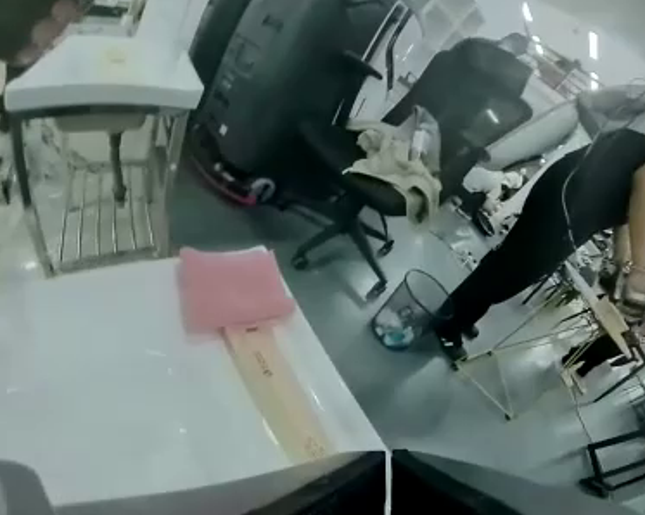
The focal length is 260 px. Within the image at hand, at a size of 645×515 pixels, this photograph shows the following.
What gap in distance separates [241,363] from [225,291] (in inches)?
3.21

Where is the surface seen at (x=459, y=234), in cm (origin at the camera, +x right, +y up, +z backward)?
(143.6, 30.6, -259.3)

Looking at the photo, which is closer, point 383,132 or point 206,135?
point 383,132

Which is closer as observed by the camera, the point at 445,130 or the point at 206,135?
the point at 445,130

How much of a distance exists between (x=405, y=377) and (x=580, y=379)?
2.212 m

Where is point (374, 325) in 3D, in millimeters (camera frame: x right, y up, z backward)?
(208, -279, -1038)

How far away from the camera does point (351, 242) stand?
1430mm

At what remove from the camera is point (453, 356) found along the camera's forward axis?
3.543ft

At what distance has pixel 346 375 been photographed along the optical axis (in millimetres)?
836

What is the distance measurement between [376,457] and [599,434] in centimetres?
293.5

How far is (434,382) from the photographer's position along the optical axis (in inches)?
37.12

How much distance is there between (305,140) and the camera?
3.267 ft

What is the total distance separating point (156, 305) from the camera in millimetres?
258

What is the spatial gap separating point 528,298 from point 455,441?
2122mm

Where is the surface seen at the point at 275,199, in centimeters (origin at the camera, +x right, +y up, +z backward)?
(-23.0, 28.3, -134.0)

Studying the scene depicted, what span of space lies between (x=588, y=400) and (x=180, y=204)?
11.539ft

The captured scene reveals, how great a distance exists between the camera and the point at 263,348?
261 millimetres

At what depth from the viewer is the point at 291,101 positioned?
3.443 ft

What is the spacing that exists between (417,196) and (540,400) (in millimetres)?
1566

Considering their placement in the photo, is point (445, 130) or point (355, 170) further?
point (445, 130)

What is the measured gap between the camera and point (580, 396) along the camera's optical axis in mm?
1396
